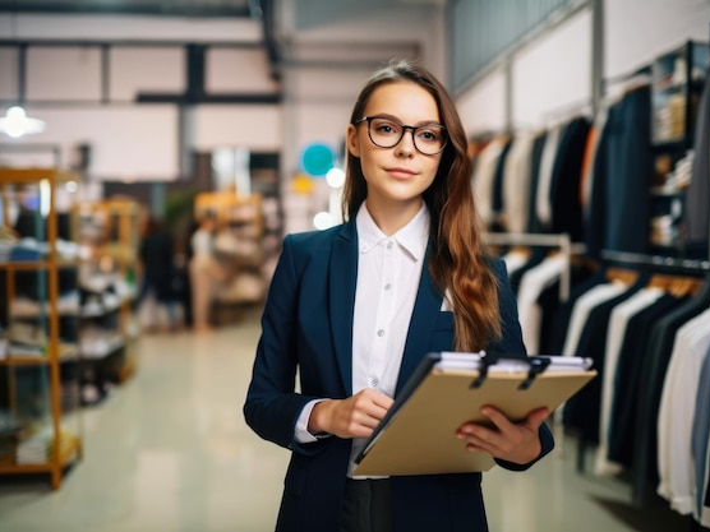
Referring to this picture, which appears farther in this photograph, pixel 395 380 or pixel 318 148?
pixel 318 148

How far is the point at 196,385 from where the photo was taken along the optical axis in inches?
286

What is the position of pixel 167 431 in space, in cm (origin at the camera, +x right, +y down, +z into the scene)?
(-130, 115, 563)

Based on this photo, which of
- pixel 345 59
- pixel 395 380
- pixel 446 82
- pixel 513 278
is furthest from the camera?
pixel 345 59

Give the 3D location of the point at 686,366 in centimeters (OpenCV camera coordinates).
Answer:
(124, 38, 304)

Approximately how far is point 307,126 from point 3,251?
9.51 metres

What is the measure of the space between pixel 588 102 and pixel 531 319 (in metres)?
1.93

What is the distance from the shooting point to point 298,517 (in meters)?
1.33

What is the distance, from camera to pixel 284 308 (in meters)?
1.40

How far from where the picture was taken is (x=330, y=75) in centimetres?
1375

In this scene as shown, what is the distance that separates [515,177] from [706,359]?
10.2ft

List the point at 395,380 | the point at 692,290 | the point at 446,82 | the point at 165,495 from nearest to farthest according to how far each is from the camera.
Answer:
the point at 395,380
the point at 692,290
the point at 165,495
the point at 446,82

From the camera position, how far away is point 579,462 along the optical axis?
14.6 ft

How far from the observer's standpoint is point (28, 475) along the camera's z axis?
4682 millimetres

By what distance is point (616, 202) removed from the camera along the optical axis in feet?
14.4

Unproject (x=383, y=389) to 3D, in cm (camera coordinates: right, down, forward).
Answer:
(5, 20, 132)

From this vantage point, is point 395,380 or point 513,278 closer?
point 395,380

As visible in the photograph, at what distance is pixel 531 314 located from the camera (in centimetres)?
491

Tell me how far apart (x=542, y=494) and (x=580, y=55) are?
11.7 feet

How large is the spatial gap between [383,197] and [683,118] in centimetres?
313

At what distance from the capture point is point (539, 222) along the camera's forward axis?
18.0 feet

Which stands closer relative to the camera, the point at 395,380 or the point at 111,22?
the point at 395,380

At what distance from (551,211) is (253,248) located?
836 centimetres
